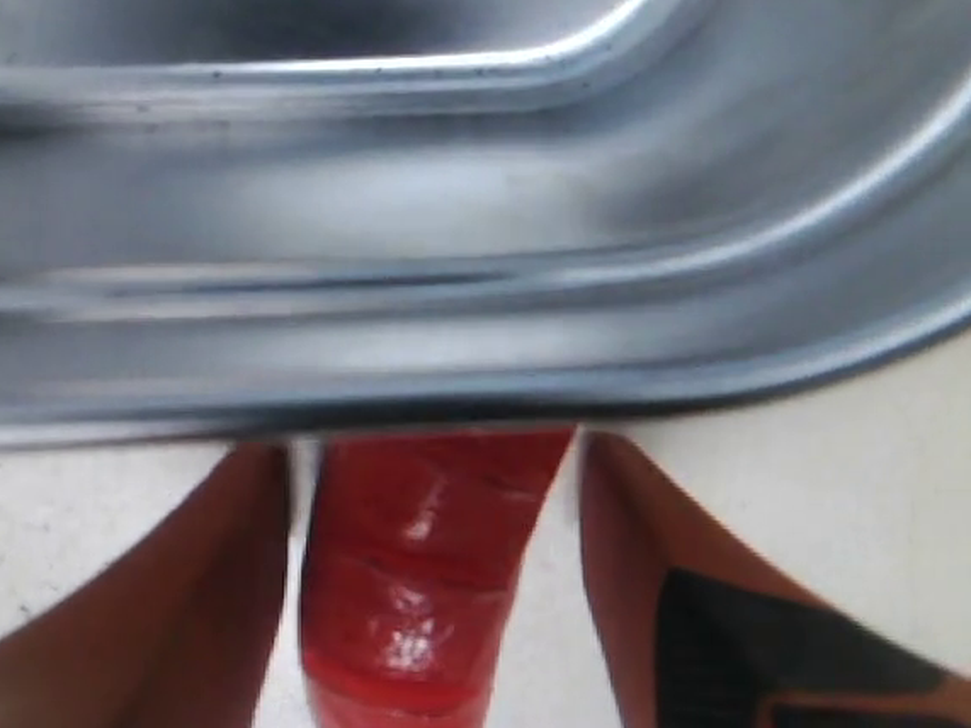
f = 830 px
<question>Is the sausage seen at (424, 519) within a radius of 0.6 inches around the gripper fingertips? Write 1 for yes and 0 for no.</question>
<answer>0</answer>
